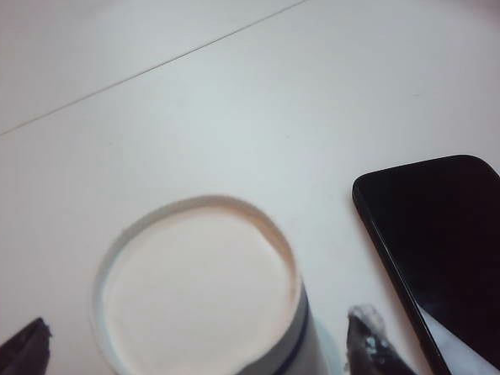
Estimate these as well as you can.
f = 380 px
Q: Give the lateral move that would center the gripper on the black phone.
A: 110mm right
Q: Distance from the jaw tips to the black phone along the approach axis?
A: 84mm
